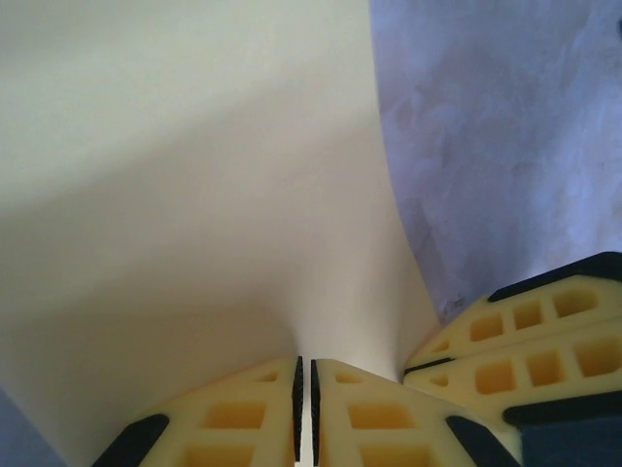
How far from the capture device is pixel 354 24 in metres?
0.101

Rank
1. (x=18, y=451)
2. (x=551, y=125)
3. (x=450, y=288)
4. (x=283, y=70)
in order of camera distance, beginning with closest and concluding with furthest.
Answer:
(x=18, y=451)
(x=283, y=70)
(x=450, y=288)
(x=551, y=125)

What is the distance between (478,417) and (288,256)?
0.195ft

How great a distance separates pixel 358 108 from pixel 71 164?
71mm

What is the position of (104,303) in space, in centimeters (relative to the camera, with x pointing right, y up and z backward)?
(-3.7, -1.2, -7.1)

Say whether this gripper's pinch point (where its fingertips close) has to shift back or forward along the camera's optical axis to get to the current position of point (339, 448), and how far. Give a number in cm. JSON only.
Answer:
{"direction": "back", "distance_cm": 3.8}

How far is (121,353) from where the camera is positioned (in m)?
0.073

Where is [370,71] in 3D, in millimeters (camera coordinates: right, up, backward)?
(18, 46, -106)

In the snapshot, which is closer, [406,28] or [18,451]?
[18,451]

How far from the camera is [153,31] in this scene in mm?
73

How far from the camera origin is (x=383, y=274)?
0.113 metres

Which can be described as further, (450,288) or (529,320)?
(450,288)

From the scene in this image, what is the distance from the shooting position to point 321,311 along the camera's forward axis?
0.101 m

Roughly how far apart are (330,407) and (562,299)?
79mm

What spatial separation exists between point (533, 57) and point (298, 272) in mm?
142

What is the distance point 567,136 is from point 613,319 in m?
0.124

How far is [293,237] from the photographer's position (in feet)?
0.310

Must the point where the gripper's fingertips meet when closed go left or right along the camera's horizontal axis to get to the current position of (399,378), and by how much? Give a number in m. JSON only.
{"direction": "right", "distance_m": 0.029}

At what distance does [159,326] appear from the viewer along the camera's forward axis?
0.077m

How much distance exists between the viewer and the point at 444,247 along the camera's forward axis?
0.130 meters

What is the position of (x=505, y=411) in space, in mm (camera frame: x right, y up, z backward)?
(47, -40, -88)

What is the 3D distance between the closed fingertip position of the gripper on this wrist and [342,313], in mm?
20

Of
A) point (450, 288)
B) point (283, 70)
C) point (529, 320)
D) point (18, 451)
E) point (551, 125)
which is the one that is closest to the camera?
point (18, 451)

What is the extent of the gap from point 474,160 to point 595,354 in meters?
0.074

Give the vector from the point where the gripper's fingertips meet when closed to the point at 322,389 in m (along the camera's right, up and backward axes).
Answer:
(0.003, 0.005, 0.020)

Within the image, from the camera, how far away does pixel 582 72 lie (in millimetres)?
186

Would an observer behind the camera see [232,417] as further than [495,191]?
No
